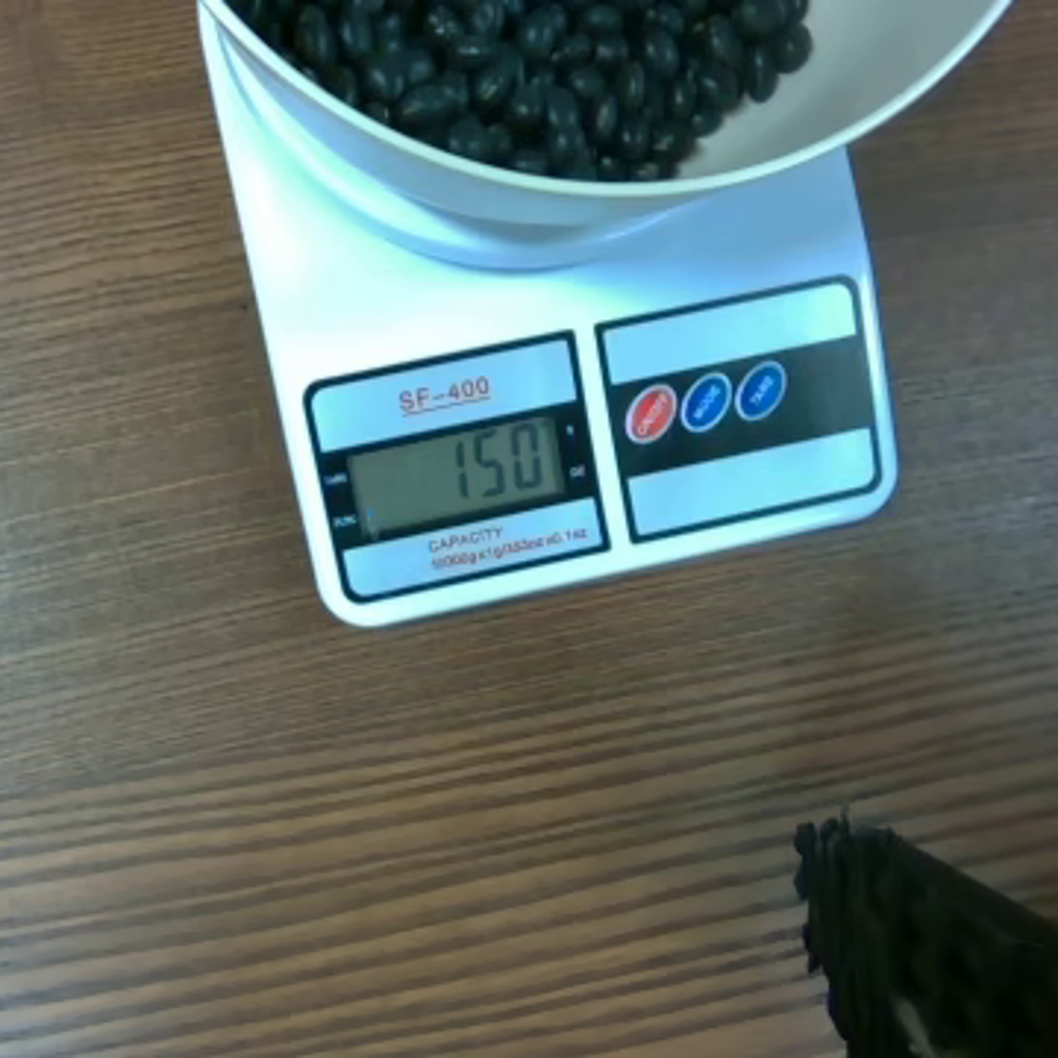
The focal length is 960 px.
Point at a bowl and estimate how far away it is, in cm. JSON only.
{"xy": [871, 48], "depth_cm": 18.5}
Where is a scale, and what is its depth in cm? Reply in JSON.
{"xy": [583, 401], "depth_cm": 23.6}
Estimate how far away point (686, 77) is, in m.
0.204
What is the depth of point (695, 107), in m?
0.205
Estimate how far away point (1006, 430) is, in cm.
26.3
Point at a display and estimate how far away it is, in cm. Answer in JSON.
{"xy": [474, 471], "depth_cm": 23.6}
